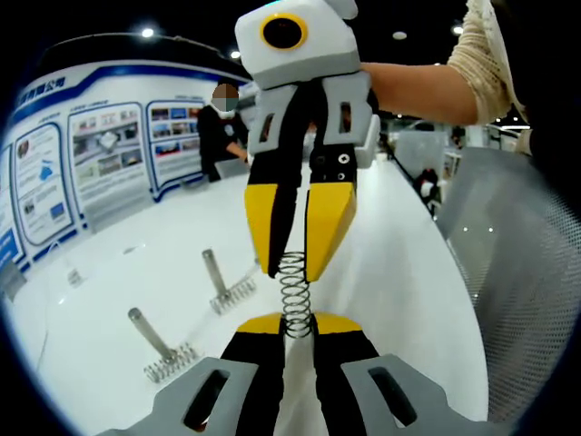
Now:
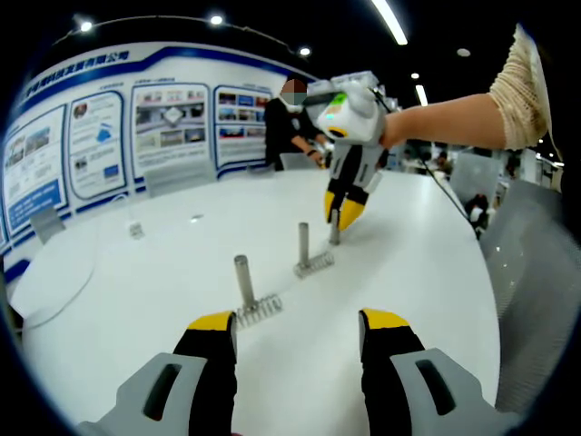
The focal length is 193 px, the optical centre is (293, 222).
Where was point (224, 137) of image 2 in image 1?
[161, 155]
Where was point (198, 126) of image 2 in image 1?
[133, 148]
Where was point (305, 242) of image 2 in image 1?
[216, 272]
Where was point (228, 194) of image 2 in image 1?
[161, 218]
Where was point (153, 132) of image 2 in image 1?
[91, 161]
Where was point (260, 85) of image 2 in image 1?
[192, 95]
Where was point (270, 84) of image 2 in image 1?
[202, 92]
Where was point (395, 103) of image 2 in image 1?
hidden
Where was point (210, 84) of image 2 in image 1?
[142, 101]
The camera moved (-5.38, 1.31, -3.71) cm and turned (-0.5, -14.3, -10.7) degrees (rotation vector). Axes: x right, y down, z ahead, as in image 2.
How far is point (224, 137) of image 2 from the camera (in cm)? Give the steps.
Same point in image 1: (161, 155)
Lens distortion: too large to triangulate
Depth by eye: about 213.6 cm
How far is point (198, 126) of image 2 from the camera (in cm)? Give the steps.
Same point in image 1: (133, 148)
Lens distortion: too large to triangulate
Depth by eye: about 183.5 cm
